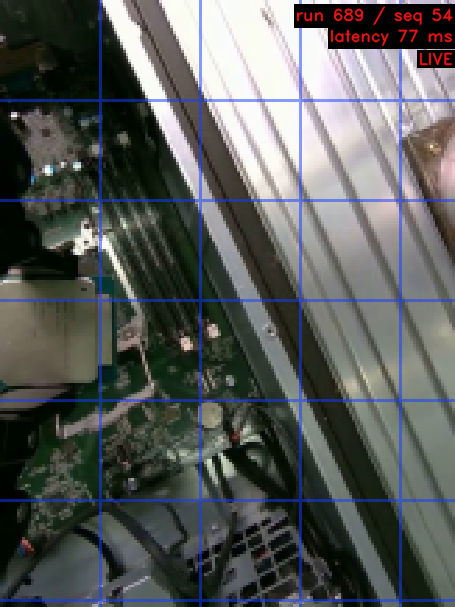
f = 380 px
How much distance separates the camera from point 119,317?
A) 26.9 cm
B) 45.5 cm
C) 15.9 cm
A)
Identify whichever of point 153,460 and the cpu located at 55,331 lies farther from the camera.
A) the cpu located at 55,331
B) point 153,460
B)
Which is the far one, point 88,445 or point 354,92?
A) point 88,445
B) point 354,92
B)
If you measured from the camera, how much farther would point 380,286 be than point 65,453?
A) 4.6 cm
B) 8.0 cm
A)
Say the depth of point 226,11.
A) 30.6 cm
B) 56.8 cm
A)
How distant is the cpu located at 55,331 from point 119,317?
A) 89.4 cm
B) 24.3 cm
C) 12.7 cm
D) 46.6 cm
C)
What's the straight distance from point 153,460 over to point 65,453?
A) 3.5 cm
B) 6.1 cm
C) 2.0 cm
B)
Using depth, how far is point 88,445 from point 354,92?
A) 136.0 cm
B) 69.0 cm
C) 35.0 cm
C)
